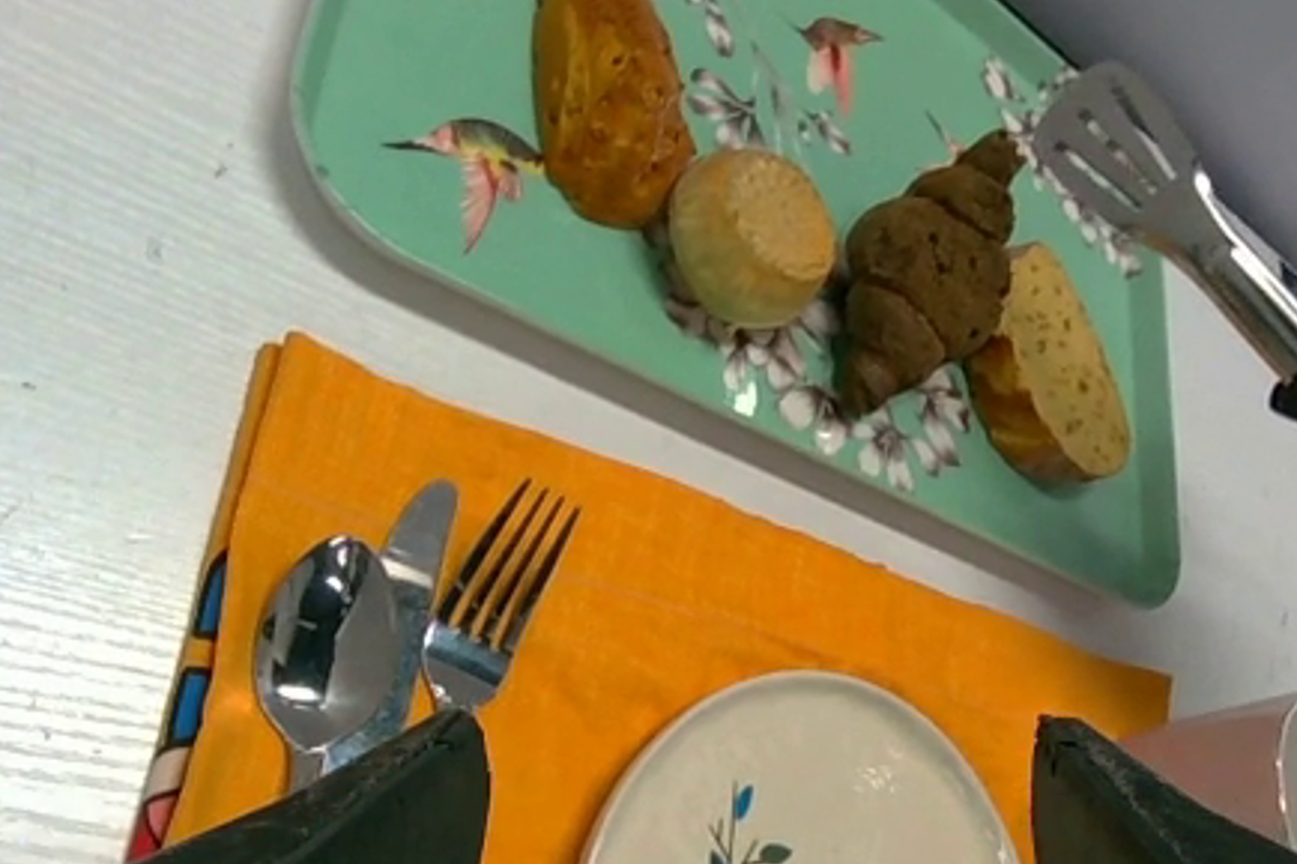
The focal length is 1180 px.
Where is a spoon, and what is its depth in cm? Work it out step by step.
Position in the image: (324, 644)
Edges: (325, 542), (325, 748)
Size in the image = 748 − 542 = 206 px
Real size ≈ 5.3 cm
Depth = focal length × real size / size in the image = 1180 × 5.3 / 206 = 30.4 cm
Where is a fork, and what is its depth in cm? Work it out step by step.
Position in the image: (491, 599)
Edges: (455, 578), (530, 613)
Size in the image = √((530 − 455)² + (613 − 578)²) = 83 px
Real size ≈ 2.4 cm
Depth = focal length × real size / size in the image = 1180 × 2.4 / 83 = 34.1 cm
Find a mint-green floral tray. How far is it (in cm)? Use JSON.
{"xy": [835, 43], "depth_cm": 52.4}
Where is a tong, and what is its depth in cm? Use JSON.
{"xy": [1107, 136], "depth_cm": 42.4}
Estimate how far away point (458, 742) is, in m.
0.137
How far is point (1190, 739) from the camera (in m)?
0.455
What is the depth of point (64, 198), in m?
0.296
